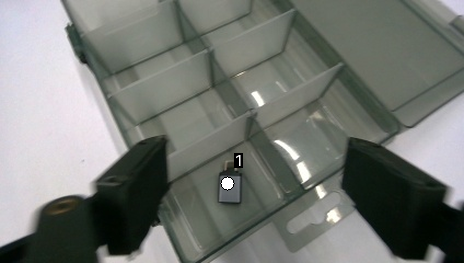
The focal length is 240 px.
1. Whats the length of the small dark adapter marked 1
27 millimeters
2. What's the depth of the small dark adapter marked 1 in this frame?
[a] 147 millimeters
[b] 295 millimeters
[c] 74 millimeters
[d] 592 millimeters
a
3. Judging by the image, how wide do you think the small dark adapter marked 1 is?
14 millimeters
